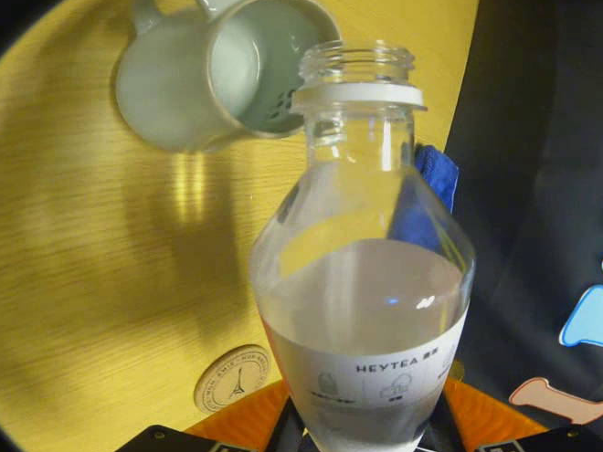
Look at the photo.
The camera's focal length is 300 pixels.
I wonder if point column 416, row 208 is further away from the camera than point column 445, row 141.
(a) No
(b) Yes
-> a
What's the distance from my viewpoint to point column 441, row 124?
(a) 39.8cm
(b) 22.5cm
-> a
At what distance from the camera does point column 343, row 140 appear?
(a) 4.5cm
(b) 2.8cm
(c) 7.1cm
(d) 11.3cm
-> c
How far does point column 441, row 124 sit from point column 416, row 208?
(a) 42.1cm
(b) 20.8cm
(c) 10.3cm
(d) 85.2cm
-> a
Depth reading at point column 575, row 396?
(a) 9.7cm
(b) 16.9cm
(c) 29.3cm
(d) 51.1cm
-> c
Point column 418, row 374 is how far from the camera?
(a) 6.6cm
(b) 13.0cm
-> a
